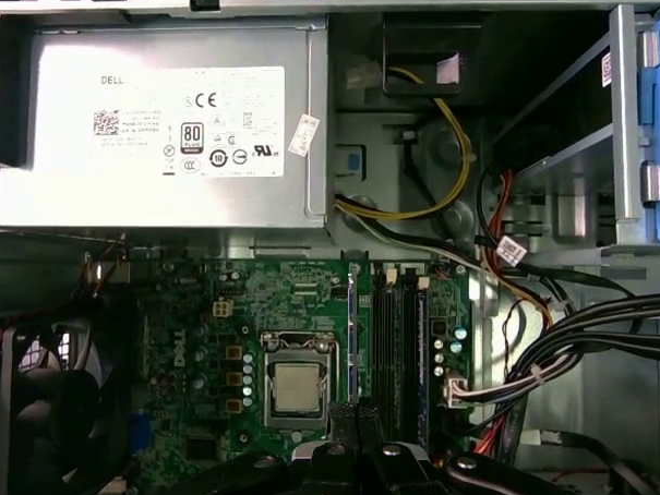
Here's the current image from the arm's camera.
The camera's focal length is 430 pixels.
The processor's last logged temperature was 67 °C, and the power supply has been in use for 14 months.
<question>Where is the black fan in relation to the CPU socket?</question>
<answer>The black fan is to the left of the CPU socket.</answer>
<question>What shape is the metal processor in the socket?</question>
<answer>Roughly square</answer>
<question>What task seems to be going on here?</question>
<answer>Handling a memory module inside a computer</answer>
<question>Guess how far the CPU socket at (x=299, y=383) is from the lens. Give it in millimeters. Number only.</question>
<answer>292</answer>
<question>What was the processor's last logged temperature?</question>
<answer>67 °C</answer>
